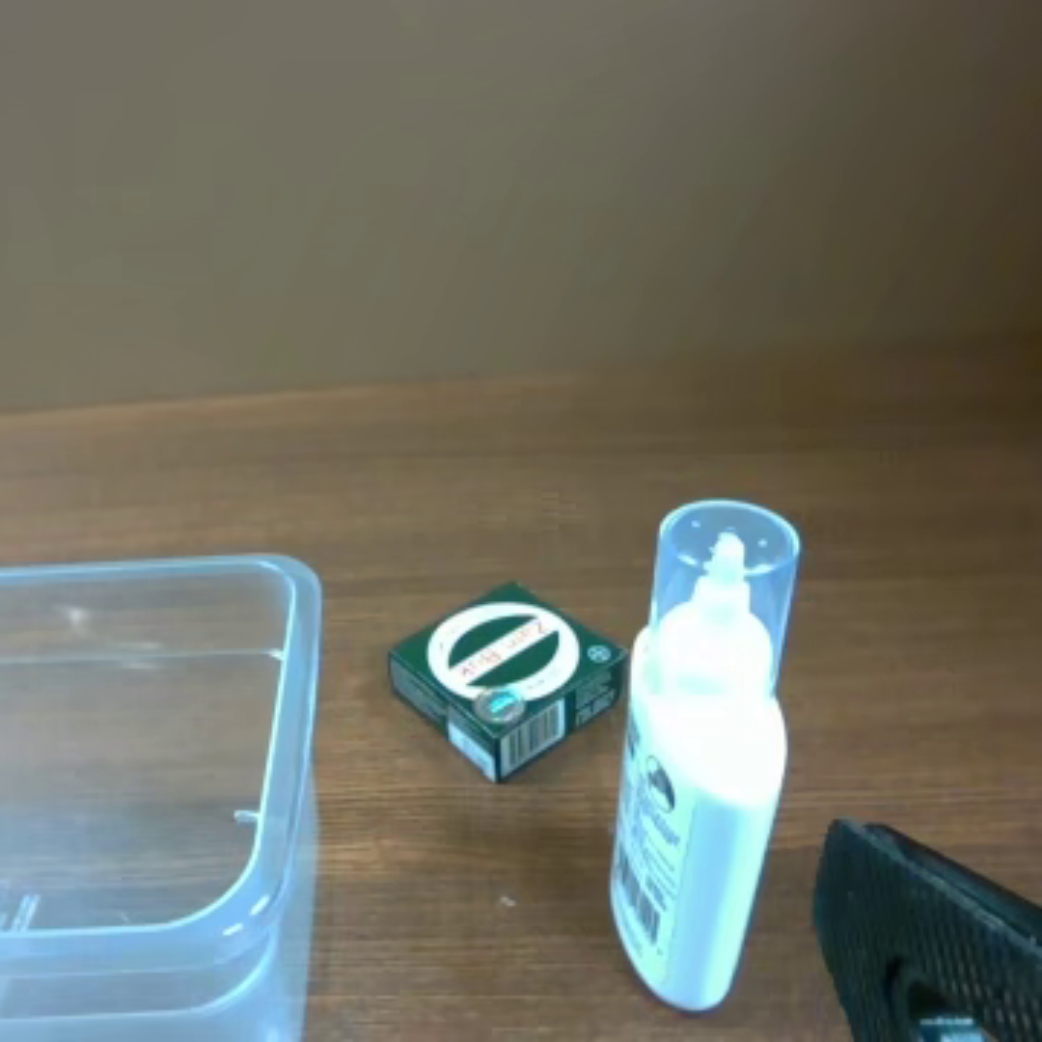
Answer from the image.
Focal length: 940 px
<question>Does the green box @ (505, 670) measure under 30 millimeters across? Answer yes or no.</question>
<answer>No</answer>
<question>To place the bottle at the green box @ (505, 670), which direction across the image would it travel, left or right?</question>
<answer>left</answer>
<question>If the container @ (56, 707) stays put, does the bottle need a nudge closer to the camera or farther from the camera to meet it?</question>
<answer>farther</answer>
